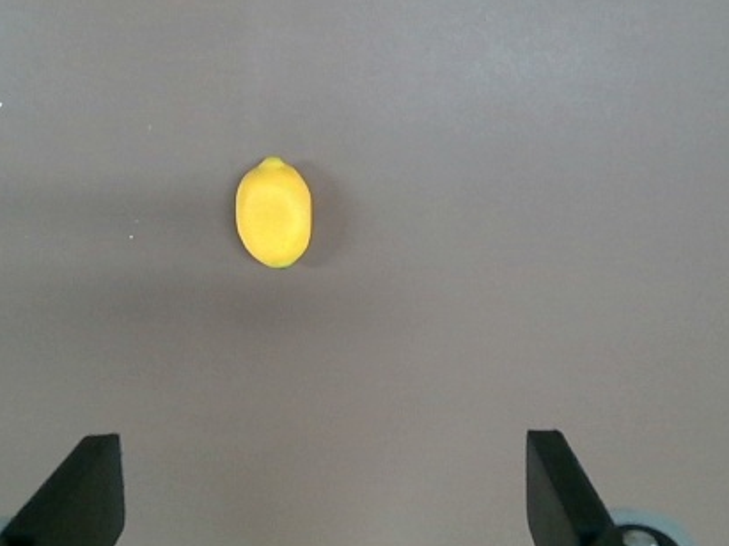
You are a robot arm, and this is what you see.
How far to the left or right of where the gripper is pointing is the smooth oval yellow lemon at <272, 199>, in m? 0.063 m left.
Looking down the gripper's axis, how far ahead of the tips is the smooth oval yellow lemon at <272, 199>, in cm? 38.8 cm.
